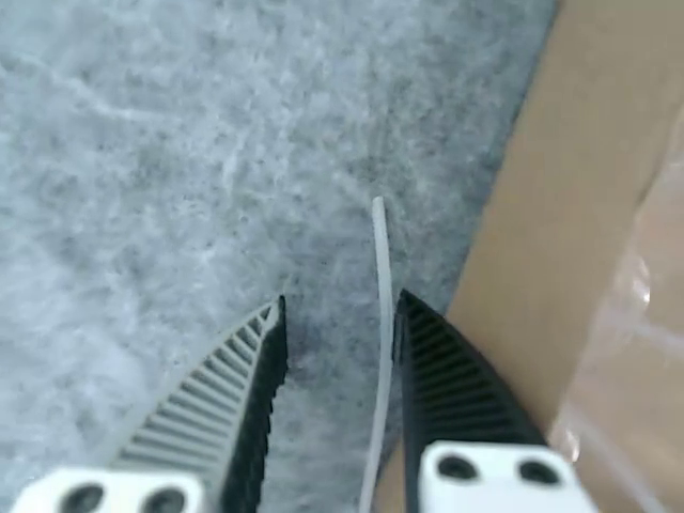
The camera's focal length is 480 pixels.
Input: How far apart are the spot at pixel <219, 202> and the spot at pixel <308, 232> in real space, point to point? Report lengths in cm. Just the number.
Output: 2.3
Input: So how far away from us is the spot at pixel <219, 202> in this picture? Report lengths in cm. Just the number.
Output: 11.8
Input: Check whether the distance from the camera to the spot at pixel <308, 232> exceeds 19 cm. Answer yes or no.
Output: no
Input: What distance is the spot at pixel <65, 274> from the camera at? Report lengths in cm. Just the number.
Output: 11.4
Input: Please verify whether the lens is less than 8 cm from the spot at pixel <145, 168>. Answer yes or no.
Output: no
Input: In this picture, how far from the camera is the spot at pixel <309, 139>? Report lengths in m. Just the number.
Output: 0.121
